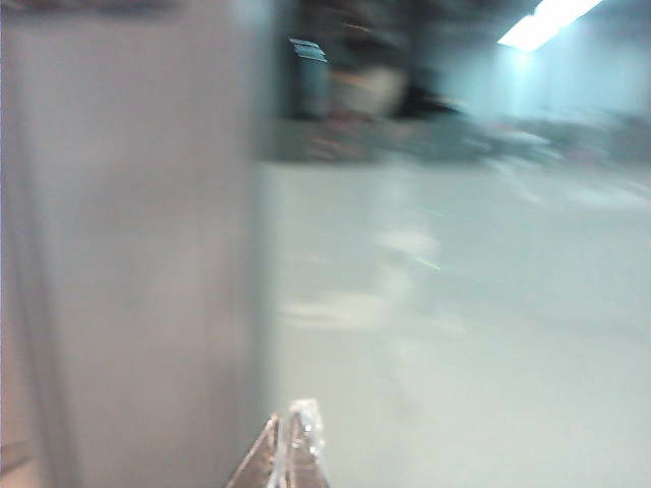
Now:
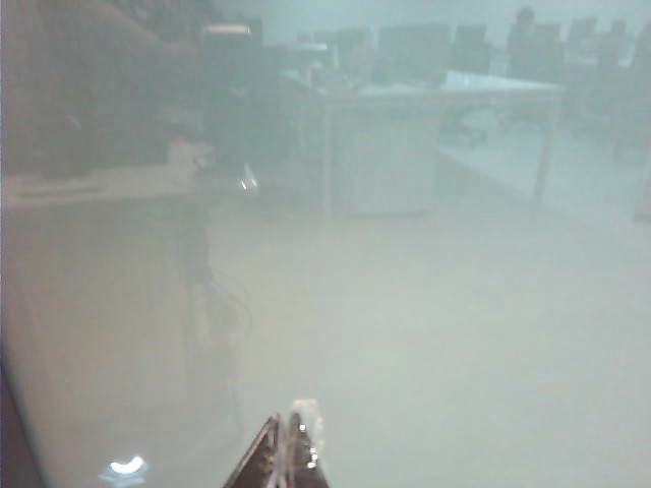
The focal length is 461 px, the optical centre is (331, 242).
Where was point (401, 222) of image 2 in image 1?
out of view
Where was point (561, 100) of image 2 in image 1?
out of view
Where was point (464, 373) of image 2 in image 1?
out of view
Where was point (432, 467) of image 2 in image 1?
out of view
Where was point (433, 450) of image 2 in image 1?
out of view
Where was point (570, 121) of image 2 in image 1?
out of view
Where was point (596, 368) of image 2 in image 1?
out of view
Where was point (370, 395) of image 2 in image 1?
out of view
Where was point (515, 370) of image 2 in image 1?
out of view
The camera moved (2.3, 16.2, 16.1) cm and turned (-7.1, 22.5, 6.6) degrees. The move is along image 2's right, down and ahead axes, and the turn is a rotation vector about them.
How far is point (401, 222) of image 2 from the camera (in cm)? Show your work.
In image 1: out of view, so can't triangulate
Depth by eye ~ 27.5 cm
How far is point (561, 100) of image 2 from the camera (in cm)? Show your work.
In image 1: out of view, so can't triangulate
Depth by eye ~ 25.8 cm
